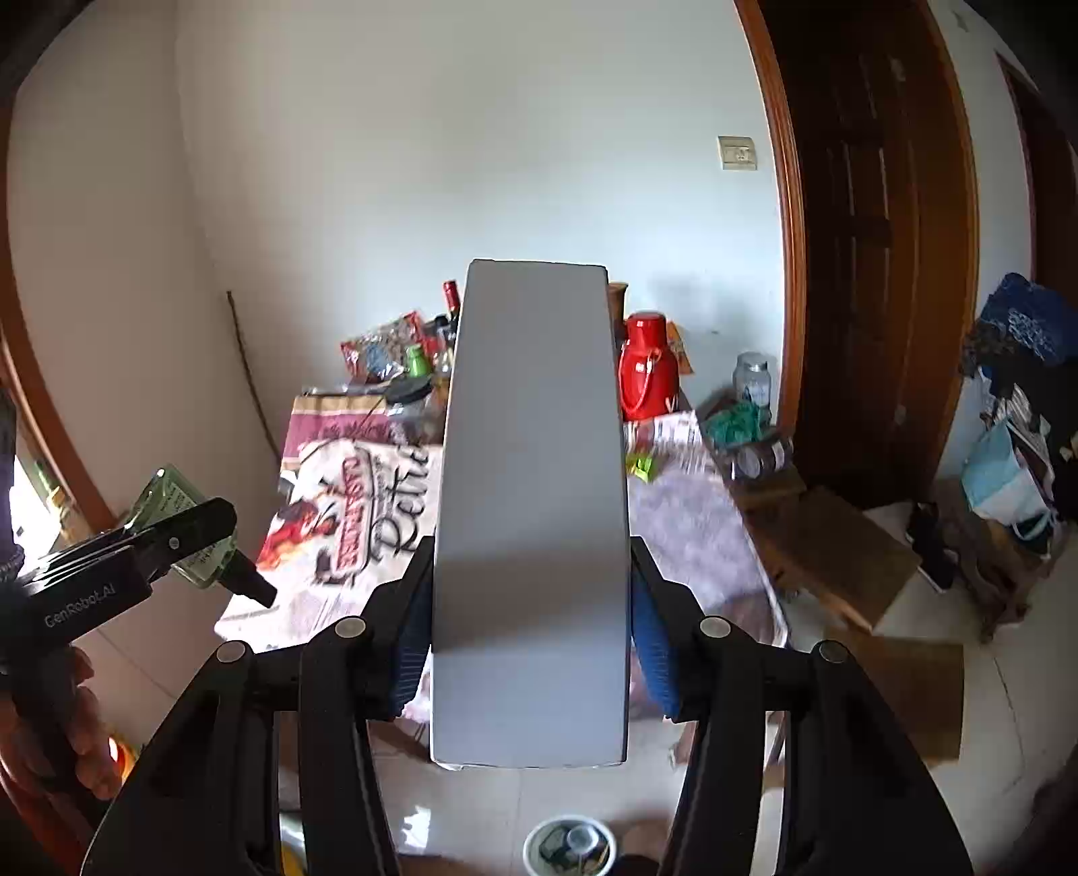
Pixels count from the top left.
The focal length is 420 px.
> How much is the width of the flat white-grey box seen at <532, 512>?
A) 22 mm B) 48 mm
B
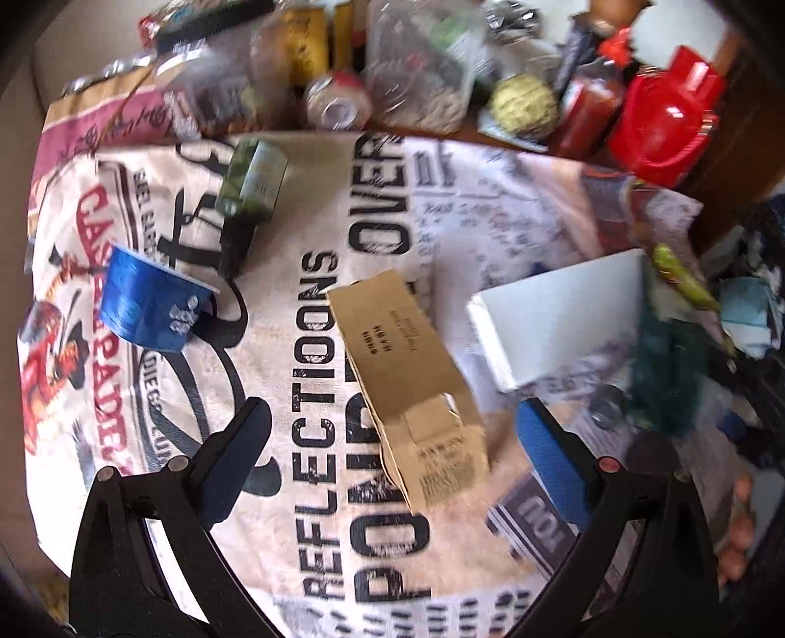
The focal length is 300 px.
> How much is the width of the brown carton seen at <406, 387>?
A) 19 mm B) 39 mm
B
